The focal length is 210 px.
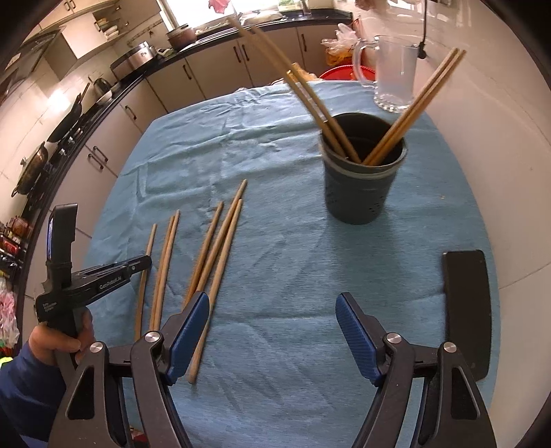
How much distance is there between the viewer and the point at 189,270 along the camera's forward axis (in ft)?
0.823

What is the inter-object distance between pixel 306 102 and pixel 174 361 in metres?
0.186

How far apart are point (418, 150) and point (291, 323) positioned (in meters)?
0.315

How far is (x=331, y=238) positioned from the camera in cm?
22.9

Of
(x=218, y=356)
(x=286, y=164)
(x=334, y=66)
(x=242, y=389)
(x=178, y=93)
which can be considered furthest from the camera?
(x=178, y=93)

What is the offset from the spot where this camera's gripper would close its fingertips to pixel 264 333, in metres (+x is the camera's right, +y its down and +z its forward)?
(-0.008, 0.060, 0.072)

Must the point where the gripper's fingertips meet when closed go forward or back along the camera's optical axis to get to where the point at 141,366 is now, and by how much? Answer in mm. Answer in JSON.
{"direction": "back", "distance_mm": 74}

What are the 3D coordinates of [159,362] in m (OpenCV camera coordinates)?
(-0.044, 0.049, 0.064)

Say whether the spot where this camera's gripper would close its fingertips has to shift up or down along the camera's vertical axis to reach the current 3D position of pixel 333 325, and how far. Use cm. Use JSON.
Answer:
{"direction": "down", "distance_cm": 4.9}

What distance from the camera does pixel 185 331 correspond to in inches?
3.23

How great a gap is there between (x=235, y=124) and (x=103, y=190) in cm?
96.0

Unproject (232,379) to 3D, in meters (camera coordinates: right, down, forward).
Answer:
(-0.040, 0.148, 0.184)

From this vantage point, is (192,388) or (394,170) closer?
(394,170)

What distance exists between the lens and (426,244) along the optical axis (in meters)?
0.198

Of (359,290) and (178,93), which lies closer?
(359,290)

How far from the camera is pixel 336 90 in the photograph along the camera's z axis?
1.175ft

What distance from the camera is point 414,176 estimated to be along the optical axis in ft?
0.779

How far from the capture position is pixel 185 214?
29.1 centimetres

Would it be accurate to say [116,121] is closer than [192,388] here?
No

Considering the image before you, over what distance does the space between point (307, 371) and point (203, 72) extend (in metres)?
1.581

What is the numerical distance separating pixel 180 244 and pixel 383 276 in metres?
0.254

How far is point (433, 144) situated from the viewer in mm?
252

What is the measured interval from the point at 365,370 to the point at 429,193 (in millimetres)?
260

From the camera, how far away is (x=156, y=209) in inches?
12.27

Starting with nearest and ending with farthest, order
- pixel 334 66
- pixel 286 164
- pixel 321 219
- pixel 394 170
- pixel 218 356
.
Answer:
1. pixel 394 170
2. pixel 218 356
3. pixel 321 219
4. pixel 286 164
5. pixel 334 66

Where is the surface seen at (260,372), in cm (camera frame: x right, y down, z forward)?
(-1.1, 13.4, 18.2)

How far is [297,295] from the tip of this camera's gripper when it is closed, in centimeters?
8.9
